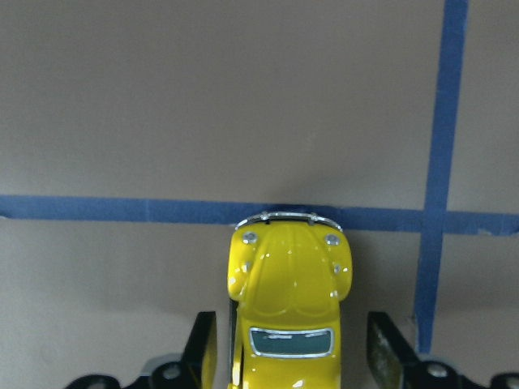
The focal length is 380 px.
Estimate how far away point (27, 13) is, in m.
0.145
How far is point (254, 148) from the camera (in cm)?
15.6
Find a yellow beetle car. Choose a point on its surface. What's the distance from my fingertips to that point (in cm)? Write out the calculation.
Where the fingertips would meet: at (290, 330), depth ≈ 16.0 cm
Yellow beetle car: at (289, 275), depth ≈ 13.5 cm
Forward = object depth − fingertip depth = 13.5 − 16.0 = -2.5 cm
Right of the fingertips ≈ -0.3 cm
Down from the fingertips ≈ -2.9 cm
Distance = √(forward² + right² + down²) = √((-2.5)² + (-0.3)² + (-2.9)²) = 3.8 cm
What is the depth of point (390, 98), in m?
0.155
